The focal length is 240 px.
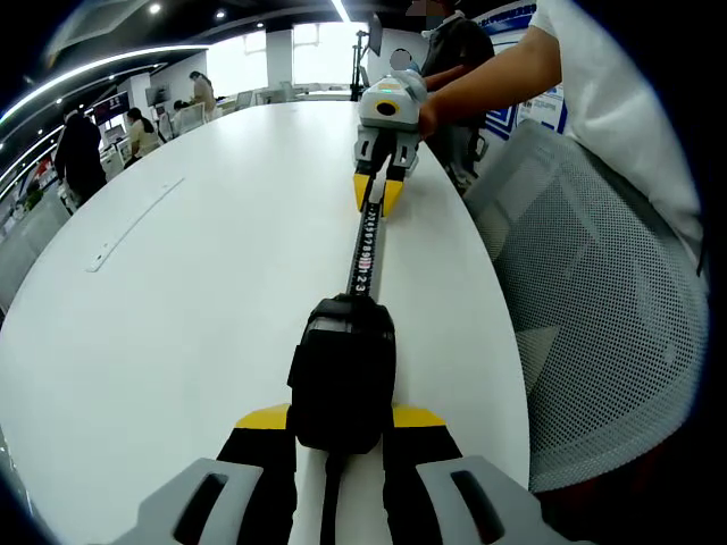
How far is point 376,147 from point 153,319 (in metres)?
0.343

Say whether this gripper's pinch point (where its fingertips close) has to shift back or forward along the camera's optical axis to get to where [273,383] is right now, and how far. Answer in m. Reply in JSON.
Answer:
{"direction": "forward", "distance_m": 0.049}

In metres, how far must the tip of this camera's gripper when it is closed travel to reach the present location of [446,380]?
0.094

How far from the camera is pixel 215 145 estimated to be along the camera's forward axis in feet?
1.866

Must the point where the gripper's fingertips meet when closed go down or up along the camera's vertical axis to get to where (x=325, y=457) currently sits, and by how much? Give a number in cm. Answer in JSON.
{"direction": "down", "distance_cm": 5.6}

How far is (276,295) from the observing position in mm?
217

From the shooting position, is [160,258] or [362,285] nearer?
[362,285]

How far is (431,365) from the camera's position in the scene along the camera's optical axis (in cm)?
18.1

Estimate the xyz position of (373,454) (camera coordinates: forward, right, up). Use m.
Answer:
(0.135, 0.015, -0.114)

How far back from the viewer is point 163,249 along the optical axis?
253 mm

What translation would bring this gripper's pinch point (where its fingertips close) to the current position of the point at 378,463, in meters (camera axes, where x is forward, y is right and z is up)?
(0.015, 0.015, -0.061)

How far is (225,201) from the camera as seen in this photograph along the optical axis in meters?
0.327

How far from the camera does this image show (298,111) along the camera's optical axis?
3.105 ft

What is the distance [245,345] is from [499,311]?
0.246 m

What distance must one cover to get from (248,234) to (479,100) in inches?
17.61

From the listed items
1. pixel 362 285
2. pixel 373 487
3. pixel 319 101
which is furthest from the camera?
pixel 319 101

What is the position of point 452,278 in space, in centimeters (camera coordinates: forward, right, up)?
(24.4, 10.9, 0.9)

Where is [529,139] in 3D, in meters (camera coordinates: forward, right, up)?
(0.239, 0.274, 0.228)

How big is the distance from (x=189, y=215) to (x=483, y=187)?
19.05 inches

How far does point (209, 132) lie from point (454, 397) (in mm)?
1188

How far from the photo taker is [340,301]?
4.41 inches

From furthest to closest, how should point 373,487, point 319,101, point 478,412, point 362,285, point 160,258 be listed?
point 319,101
point 160,258
point 362,285
point 478,412
point 373,487

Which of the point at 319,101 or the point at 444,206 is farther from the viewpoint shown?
the point at 319,101

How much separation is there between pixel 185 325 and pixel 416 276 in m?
0.235

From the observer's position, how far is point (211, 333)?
185 mm

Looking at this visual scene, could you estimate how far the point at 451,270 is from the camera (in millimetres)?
253

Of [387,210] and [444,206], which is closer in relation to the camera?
[387,210]
